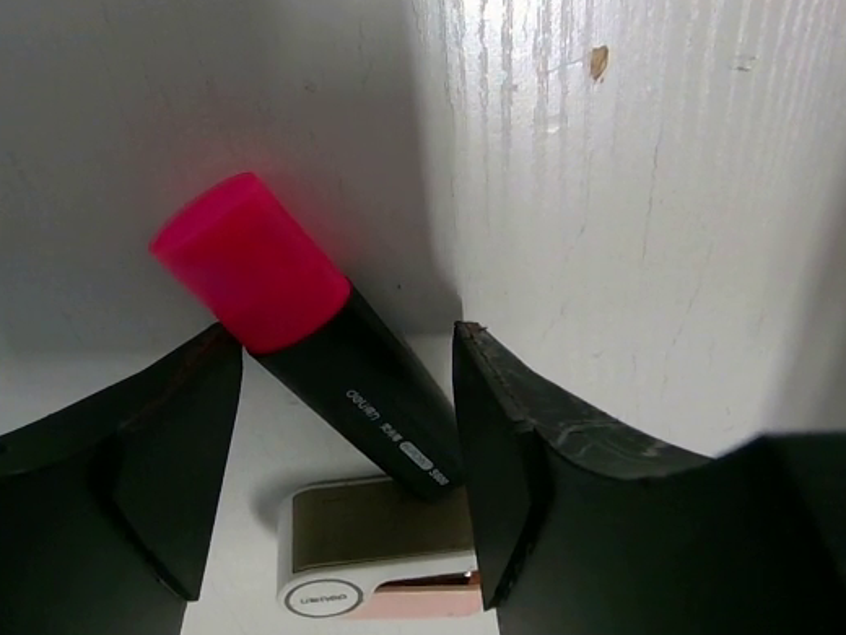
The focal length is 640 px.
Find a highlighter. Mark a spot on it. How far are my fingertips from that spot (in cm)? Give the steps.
Where the fingertips would meet: pixel (343, 334), depth: about 14.9 cm
Highlighter: pixel (233, 246), depth: about 12.0 cm
Forward = object depth - fingertip depth = 12.0 - 14.9 = -2.9 cm
Right of the fingertips: about -2.0 cm
Down from the fingertips: about -2.0 cm
Total distance = sqrt(forward^2 + right^2 + down^2) = sqrt((-2.9)^2 + (-2.0)^2 + (-2.0)^2) = 4.1 cm
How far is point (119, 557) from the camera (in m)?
0.077
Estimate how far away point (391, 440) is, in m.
0.153
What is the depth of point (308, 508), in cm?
17.8
